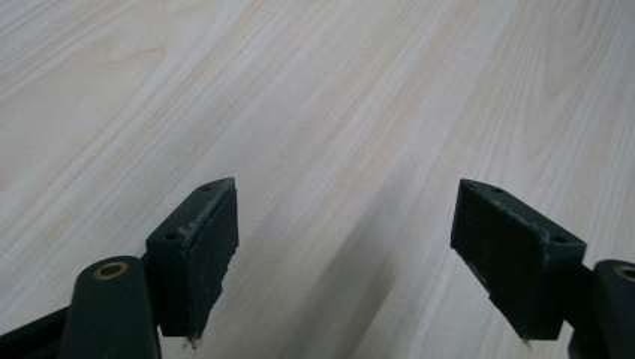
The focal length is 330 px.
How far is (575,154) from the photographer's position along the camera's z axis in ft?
0.518

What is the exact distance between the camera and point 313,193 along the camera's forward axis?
0.438ft

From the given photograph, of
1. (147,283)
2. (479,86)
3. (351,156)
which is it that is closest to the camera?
(147,283)

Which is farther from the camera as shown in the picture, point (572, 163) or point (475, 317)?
point (572, 163)

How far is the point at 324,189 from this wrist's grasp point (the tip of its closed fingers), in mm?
23

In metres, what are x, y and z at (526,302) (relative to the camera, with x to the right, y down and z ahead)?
(0.046, 0.027, 0.070)

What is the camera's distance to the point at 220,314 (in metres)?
0.113

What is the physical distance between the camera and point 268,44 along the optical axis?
15.7 centimetres

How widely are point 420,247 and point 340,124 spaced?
2.46 inches

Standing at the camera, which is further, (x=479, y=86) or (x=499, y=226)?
(x=479, y=86)

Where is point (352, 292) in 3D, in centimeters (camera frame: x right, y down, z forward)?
(1.3, 4.2, 12.2)

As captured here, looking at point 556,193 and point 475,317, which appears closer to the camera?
point 475,317

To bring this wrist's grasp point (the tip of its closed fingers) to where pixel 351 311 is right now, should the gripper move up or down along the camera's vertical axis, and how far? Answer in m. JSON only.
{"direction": "down", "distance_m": 0.041}

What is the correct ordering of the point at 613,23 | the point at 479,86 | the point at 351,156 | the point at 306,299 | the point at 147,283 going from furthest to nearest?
the point at 613,23 → the point at 479,86 → the point at 351,156 → the point at 306,299 → the point at 147,283

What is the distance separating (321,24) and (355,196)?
9.3cm

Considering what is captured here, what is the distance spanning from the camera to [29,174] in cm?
12.1

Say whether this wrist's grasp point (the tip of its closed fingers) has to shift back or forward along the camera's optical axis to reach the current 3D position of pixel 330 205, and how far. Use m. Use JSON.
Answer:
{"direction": "forward", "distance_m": 0.019}

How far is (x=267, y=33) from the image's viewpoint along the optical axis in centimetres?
15.9

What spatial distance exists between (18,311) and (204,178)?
7.3 cm

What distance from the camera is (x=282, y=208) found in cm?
13.0

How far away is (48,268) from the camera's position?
0.366 ft

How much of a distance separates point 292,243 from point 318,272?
15 mm

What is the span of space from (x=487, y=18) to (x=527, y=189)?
0.103m

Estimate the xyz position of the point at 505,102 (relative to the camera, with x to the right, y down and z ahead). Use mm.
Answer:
(95, -39, 163)

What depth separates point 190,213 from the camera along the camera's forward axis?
7.4 centimetres

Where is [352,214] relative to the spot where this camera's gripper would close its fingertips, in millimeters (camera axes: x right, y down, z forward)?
(5, 7, 19)

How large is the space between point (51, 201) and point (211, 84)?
76 mm
